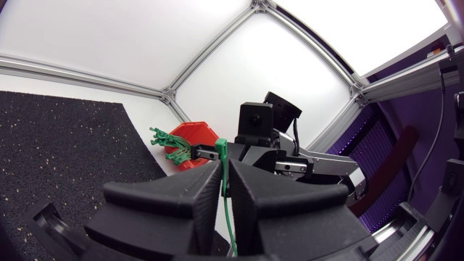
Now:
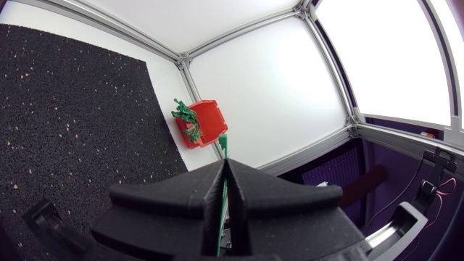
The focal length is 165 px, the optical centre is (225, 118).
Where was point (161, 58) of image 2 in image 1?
[142, 98]
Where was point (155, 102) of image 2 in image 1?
[136, 137]
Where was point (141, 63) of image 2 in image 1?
[117, 105]
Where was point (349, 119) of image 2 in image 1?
[352, 89]
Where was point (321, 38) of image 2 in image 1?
[290, 21]
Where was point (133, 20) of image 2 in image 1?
[101, 70]
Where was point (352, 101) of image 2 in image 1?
[347, 68]
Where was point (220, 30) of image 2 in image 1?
[190, 54]
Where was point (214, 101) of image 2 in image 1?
[203, 123]
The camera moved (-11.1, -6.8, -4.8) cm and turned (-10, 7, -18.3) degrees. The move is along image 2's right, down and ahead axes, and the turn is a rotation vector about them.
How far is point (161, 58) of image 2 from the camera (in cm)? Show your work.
In image 1: (142, 98)
Lens distortion: too large to triangulate
Estimated depth: about 65.6 cm
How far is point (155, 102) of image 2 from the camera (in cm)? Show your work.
In image 1: (136, 137)
Lens distortion: too large to triangulate
Estimated depth: about 46.3 cm
